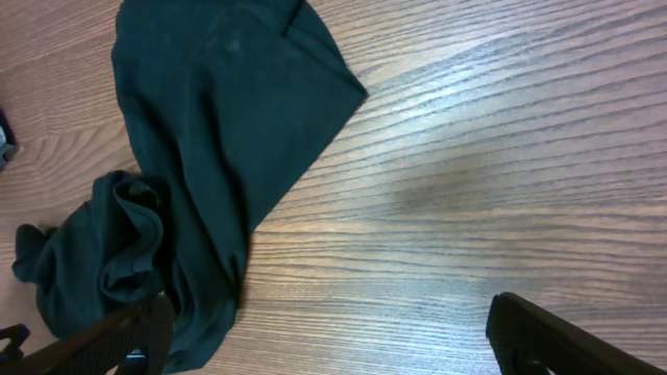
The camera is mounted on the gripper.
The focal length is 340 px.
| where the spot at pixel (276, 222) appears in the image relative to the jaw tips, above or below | above |
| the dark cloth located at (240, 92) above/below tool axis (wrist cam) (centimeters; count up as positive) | +2.5 |
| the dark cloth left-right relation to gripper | left |
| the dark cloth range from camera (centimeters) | 28.8 |
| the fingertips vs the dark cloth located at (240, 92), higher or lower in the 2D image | lower |
